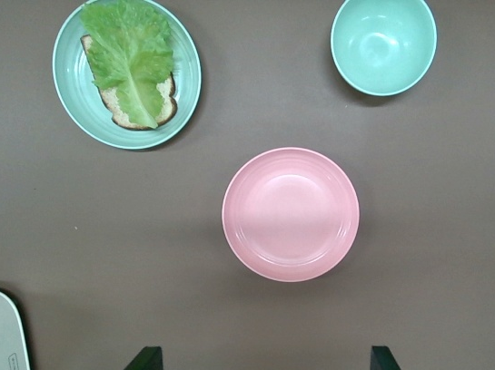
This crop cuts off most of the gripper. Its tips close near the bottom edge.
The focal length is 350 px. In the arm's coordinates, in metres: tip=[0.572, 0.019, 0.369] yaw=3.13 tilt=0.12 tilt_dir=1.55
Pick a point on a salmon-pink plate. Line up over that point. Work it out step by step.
Salmon-pink plate: pixel (291, 213)
Going straight down, the gripper lands at: (283, 212)
Error right in the picture ~ 0.012 m
Error up in the picture ~ -0.002 m
Picture right, in the arm's axes = (cos(yaw), sin(yaw)) = (cos(3.13), sin(3.13)) = (-1.000, 0.012)
Picture up, in the arm's axes = (-sin(yaw), cos(yaw)) = (-0.012, -1.000)
Move = error right * picture right + error up * picture up = 0.012 * (-1.000, 0.012) + (-0.002) * (-0.012, -1.000) = (-0.012, 0.002) m
Goal = tip + move = (0.572, 0.019) + (-0.012, 0.002) = (0.560, 0.021) m
Length of the move = sqrt((-0.012)**2 + 0.002**2) = 0.012 m
Lined up before moving (within 0.02 m)? 0.012 < 0.02, so yes
